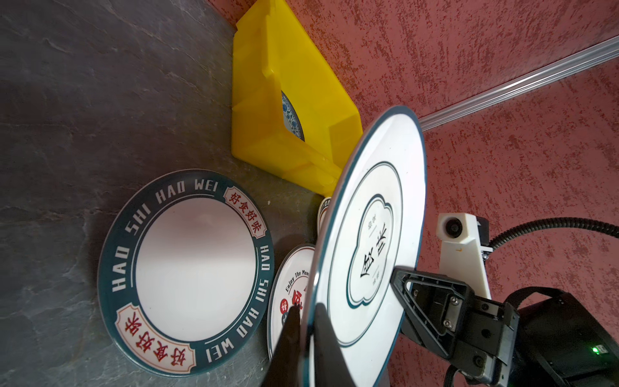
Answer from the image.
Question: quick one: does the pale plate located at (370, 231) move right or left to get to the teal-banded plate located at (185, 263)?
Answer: left

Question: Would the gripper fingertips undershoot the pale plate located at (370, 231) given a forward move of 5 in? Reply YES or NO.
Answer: NO

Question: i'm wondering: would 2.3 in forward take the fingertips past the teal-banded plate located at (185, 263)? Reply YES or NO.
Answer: NO

